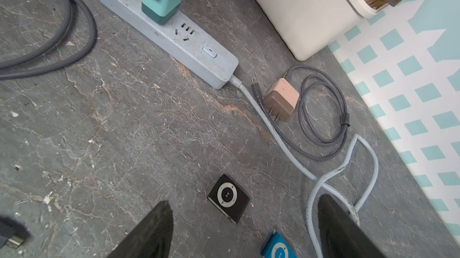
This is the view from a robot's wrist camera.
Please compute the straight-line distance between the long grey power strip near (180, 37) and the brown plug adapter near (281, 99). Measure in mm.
It's about 152 mm.
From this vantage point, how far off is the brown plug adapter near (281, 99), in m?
Close to 0.276 m.
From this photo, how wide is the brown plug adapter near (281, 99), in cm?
4.4 cm or so.
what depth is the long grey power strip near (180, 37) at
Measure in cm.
The camera is 23.1 cm from the long grey power strip near (180, 37).
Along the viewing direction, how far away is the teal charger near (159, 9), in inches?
Estimated at 7.9 in.
